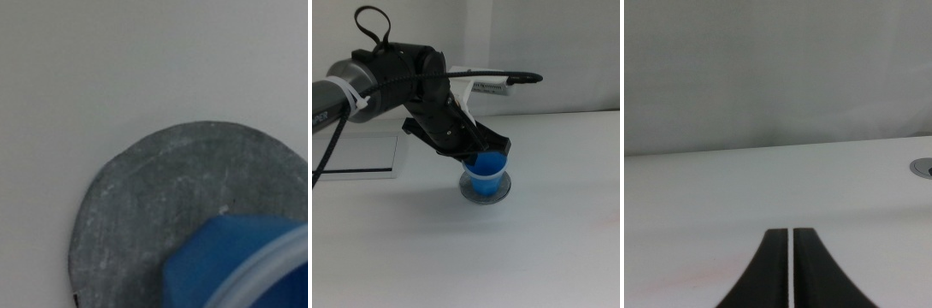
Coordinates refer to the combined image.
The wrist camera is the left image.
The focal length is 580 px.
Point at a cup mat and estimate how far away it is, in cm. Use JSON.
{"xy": [169, 199], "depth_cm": 18.1}
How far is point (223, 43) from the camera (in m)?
0.19
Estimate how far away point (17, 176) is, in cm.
18.3
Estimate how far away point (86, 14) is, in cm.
18.6
